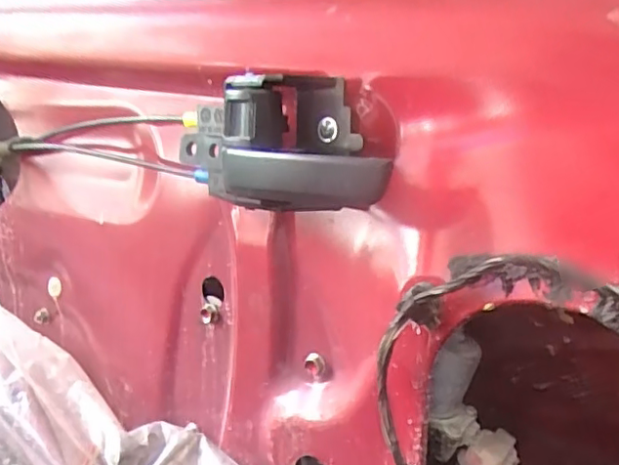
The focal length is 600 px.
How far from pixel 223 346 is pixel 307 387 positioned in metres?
0.076

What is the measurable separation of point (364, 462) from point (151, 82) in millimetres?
271

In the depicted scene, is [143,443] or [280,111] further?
[143,443]

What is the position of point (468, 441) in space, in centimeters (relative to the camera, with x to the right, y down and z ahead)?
(7.8, 10.2, 29.6)

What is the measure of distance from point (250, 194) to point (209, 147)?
62 millimetres

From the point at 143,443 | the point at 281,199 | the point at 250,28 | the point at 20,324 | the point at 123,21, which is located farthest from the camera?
the point at 20,324

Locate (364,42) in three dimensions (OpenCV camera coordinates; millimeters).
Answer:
(29, -101, 320)

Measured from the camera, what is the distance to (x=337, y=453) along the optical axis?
0.319m

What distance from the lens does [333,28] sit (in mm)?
318

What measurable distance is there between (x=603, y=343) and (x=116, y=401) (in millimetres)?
335

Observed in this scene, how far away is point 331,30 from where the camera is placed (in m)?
0.319

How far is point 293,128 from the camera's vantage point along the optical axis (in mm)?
354

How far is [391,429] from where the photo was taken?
0.914ft

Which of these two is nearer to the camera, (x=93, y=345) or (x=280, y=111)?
(x=280, y=111)

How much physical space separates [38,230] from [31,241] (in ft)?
0.049

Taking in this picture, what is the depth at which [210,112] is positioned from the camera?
0.335m

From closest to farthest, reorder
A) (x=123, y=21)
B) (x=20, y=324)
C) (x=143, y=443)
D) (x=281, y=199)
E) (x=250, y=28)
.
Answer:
1. (x=281, y=199)
2. (x=250, y=28)
3. (x=143, y=443)
4. (x=123, y=21)
5. (x=20, y=324)

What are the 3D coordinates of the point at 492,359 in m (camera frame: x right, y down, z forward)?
(0.113, 0.078, 0.373)

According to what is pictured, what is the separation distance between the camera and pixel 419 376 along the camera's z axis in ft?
0.925

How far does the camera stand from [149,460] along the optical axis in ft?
1.326

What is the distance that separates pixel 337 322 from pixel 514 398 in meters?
0.123

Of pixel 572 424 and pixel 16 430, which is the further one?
pixel 16 430

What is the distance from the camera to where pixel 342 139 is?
0.968 feet
